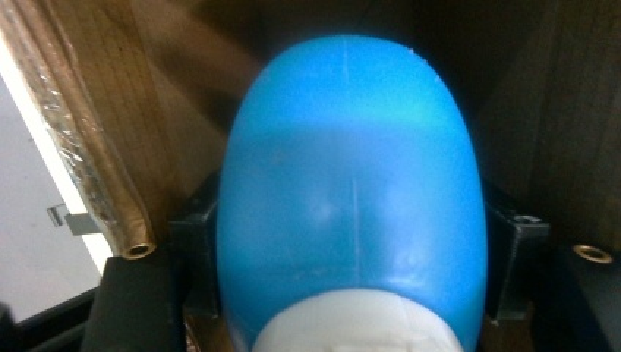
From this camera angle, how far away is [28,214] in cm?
108.2

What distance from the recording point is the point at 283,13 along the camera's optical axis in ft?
0.607

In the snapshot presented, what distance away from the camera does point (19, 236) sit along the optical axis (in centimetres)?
111.9

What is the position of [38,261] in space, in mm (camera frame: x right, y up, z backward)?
(-994, -317, -1156)

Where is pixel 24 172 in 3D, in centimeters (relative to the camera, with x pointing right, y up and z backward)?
(-92.7, 1.0, -102.3)

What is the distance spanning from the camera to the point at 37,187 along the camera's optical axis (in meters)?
1.040

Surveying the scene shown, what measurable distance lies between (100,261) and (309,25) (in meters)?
0.279

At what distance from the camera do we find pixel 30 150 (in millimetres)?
992

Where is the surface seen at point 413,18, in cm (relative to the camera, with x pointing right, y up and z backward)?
(5.9, 8.8, -17.7)

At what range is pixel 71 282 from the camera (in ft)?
3.889

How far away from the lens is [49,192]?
1045mm

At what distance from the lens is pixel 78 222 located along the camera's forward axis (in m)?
0.282

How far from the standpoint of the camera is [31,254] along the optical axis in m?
1.146
